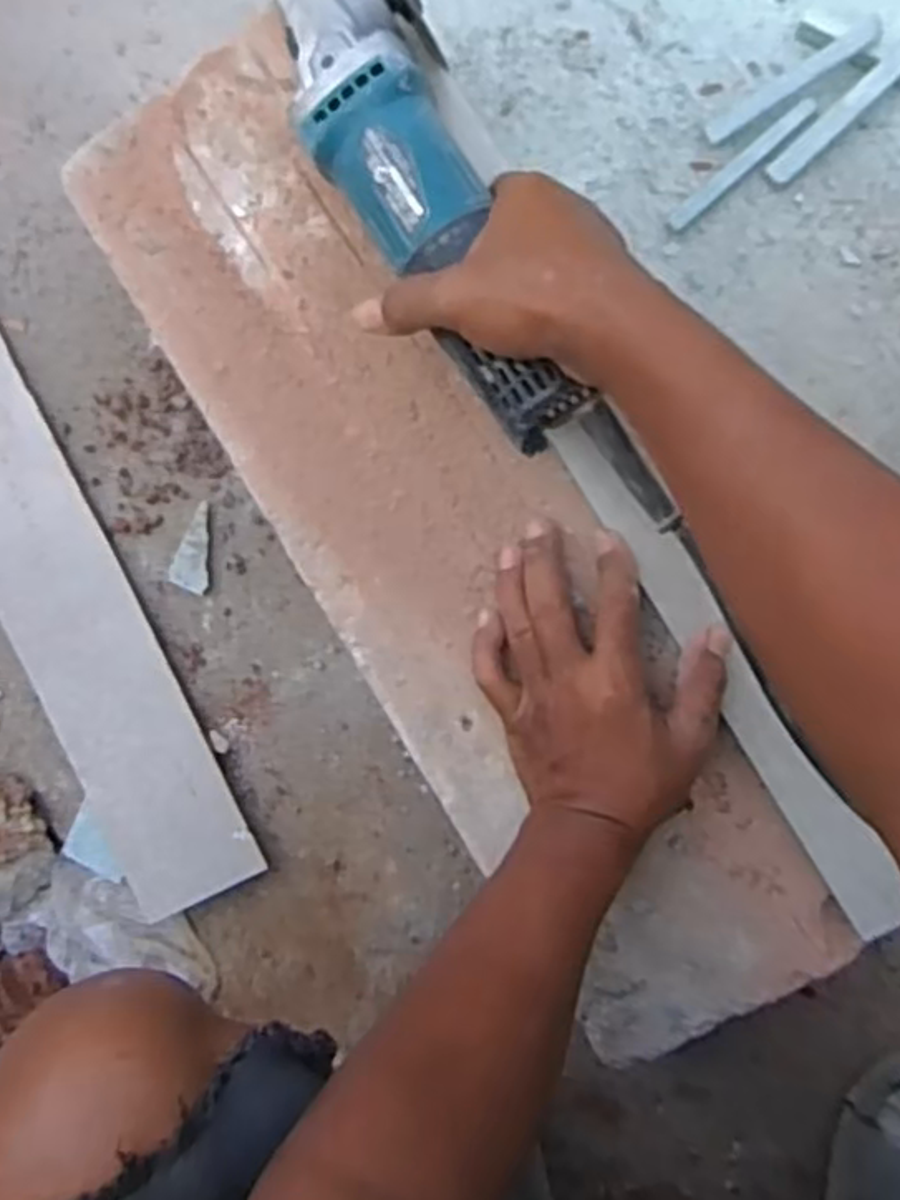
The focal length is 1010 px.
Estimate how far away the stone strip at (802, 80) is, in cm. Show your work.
Edges: (707, 139), (879, 23)
True size ≈ 11.7 cm
Apparent size = √((879 - 707)² + (139 - 23)²) = 207 px
Depth = focal length · true size / apparent size = 1010 · 11.7 / 207 = 57.1 cm
